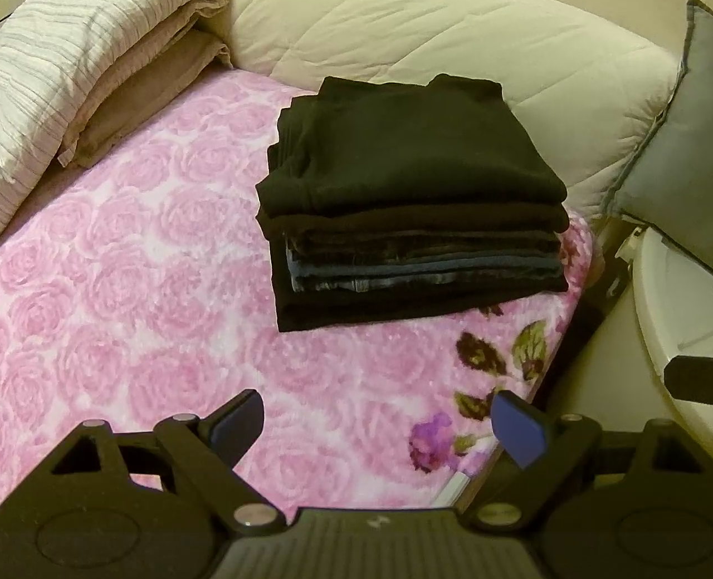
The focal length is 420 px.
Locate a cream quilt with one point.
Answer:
[442,35]

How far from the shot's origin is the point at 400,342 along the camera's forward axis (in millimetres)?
434

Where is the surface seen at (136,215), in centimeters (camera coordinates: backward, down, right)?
(-59.2, -12.1, -35.3)

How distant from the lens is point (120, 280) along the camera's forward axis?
0.522m

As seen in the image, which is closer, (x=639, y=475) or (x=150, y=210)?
(x=639, y=475)

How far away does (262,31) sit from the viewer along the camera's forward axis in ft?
2.311

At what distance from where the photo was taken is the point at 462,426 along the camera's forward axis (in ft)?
1.266

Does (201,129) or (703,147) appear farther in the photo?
(201,129)

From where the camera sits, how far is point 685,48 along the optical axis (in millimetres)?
373

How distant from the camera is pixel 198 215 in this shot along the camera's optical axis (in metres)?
0.582

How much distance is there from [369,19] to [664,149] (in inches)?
20.48

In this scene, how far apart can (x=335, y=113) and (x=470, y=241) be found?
20.2 cm

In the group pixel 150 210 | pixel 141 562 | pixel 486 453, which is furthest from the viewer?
pixel 150 210

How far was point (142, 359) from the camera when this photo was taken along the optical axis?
1.476 feet

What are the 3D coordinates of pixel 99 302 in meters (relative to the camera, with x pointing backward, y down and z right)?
(-0.503, 0.013, -0.362)

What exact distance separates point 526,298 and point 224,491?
1.443ft

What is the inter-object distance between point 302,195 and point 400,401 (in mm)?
220

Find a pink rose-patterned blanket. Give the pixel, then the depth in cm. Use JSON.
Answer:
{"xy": [108, 302], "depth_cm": 50.3}

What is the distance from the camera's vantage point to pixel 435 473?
1.194ft
